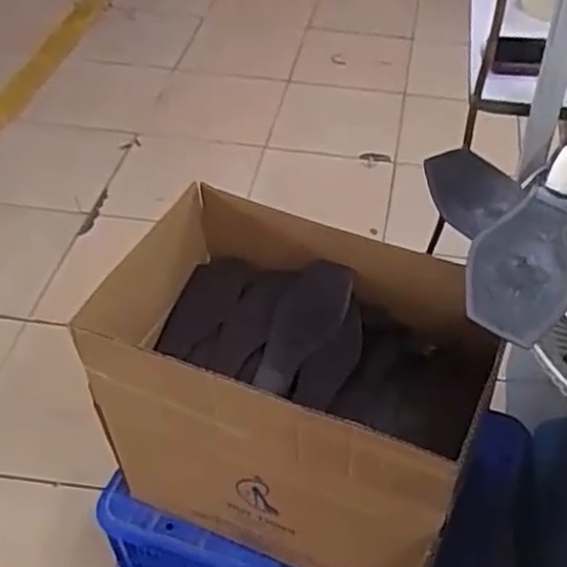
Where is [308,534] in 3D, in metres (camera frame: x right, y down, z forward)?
(0.032, 0.317, 0.888)

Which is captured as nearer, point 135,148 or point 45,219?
point 45,219

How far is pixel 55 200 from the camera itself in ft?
6.76

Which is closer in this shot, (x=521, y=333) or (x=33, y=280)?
(x=521, y=333)

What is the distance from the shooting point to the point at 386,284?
94.2cm

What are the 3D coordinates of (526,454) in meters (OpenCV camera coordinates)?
(0.383, 0.270, 1.086)

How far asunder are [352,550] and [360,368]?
0.734 feet

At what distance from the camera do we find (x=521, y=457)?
108.9cm

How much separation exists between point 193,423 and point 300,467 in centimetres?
14.1

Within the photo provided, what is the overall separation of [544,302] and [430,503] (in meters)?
0.28

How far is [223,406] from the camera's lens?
778mm

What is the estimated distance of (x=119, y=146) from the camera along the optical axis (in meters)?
2.26

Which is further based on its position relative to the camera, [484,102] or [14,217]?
[14,217]

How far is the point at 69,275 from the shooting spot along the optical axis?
1.85 metres

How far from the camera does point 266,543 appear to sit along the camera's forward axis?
963 millimetres

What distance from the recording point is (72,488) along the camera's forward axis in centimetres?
142.2

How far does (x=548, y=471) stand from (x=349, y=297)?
44.5cm

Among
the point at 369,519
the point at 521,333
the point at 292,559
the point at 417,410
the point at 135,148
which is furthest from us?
the point at 135,148

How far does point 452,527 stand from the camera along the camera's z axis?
43.85 inches

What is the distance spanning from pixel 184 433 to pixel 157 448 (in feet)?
0.26

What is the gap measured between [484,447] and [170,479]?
1.609ft

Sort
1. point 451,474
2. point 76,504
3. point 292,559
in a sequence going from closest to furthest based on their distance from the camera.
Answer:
point 451,474 → point 292,559 → point 76,504

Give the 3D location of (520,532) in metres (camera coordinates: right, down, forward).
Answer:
(0.369, 0.389, 1.069)
